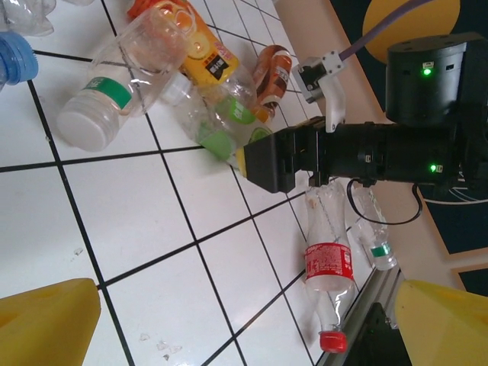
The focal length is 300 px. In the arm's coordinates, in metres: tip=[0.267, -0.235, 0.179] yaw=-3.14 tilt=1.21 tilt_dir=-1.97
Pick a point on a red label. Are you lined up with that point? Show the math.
Red label: at (325, 258)
Where the gripper would land if lowered straight down: (54, 336)
Offset right in the picture ~ 0.280 m
Offset up in the picture ~ 0.112 m
Picture right, in the arm's axes = (cos(yaw), sin(yaw)) = (cos(-3.14), sin(-3.14)) = (-1.000, -0.002)
Picture up, in the arm's axes = (-sin(yaw), cos(yaw)) = (0.002, -1.000)
Move = offset right * picture right + offset up * picture up = 0.280 * (-1.000, -0.002) + 0.112 * (0.002, -1.000) = (-0.280, -0.113) m
New position = tip + move = (0.267, -0.235) + (-0.280, -0.113) = (-0.013, -0.348) m
Distance to move = sqrt((-0.280)**2 + (-0.113)**2) = 0.302 m
Lined up (within 0.02 m)? 0.302 >= 0.02, so no
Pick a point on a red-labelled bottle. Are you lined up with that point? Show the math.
Red-labelled bottle: at (331, 287)
Where the gripper would land if lowered straight down: (54, 336)
Offset right in the picture ~ 0.289 m
Offset up in the picture ~ 0.077 m
Picture right, in the arm's axes = (cos(yaw), sin(yaw)) = (cos(-3.14), sin(-3.14)) = (-1.000, -0.002)
Picture up, in the arm's axes = (-sin(yaw), cos(yaw)) = (0.002, -1.000)
Move = offset right * picture right + offset up * picture up = 0.289 * (-1.000, -0.002) + 0.077 * (0.002, -1.000) = (-0.289, -0.078) m
New position = tip + move = (0.267, -0.235) + (-0.289, -0.078) = (-0.022, -0.313) m
Distance to move = sqrt((-0.289)**2 + (-0.078)**2) = 0.299 m
Lined up (within 0.02 m)? 0.299 >= 0.02, so no
